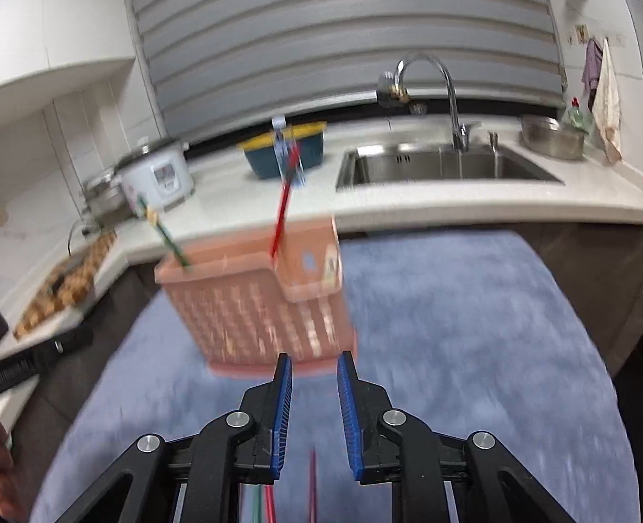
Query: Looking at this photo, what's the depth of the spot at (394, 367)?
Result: 28.0 centimeters
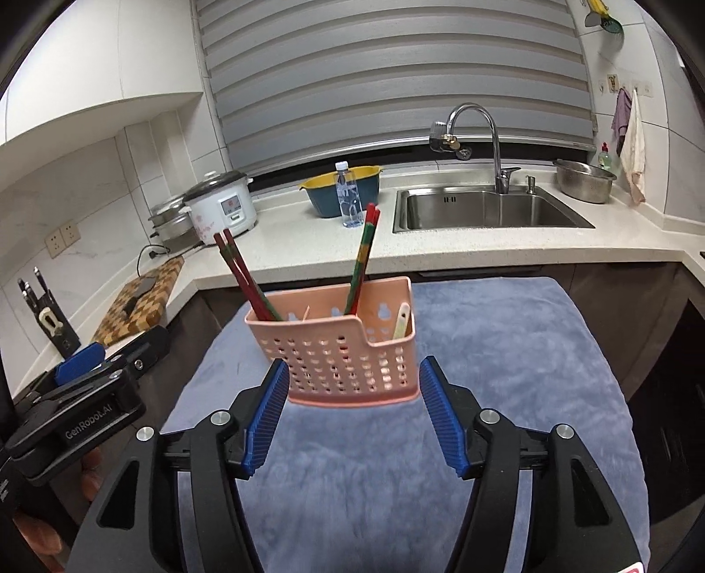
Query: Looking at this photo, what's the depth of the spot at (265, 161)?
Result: 106.0 centimeters
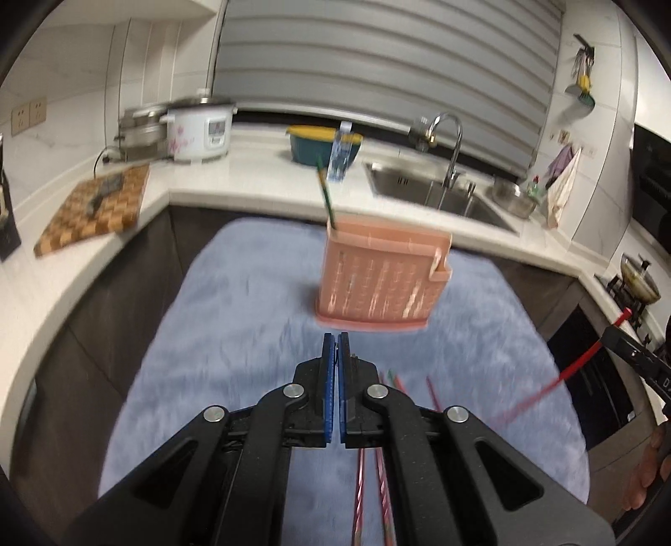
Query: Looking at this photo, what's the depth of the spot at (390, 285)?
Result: 33.7 centimeters
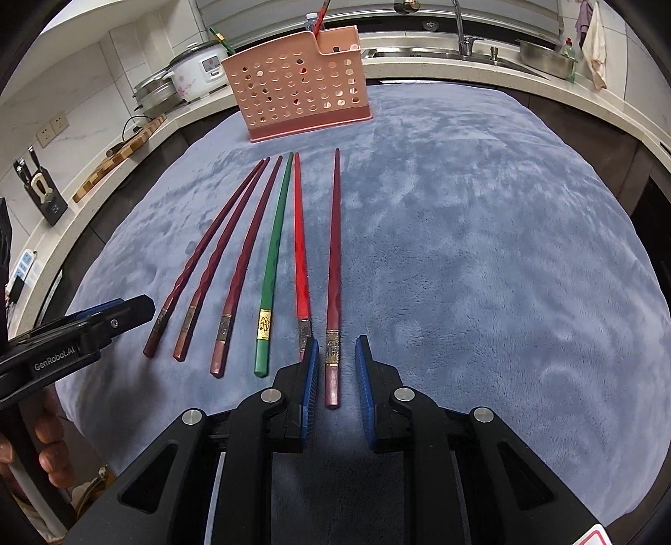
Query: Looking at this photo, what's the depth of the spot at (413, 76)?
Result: 43.6 centimeters
